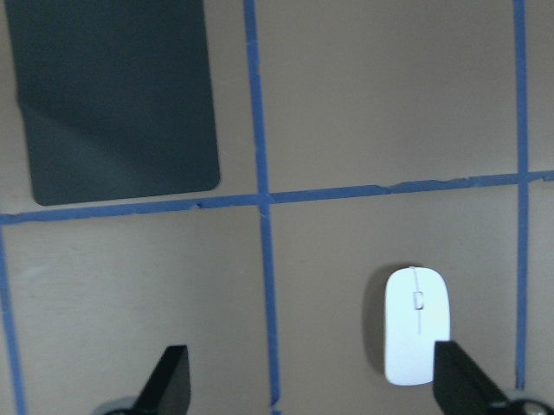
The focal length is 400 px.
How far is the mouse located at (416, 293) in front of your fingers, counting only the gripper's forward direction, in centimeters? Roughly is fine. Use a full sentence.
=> For the fingertips to be even with the mouse located at (416, 293), the arm must advance 21 centimeters.
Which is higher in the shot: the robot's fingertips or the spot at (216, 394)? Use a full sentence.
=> The robot's fingertips are higher in the shot.
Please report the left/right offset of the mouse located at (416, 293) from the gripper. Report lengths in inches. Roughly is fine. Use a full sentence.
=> The lateral move that lines the hand up with the mouse located at (416, 293) is 4 inches to the right.
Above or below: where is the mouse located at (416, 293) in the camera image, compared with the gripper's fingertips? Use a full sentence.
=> The mouse located at (416, 293) appears above the gripper's fingertips in the camera image.
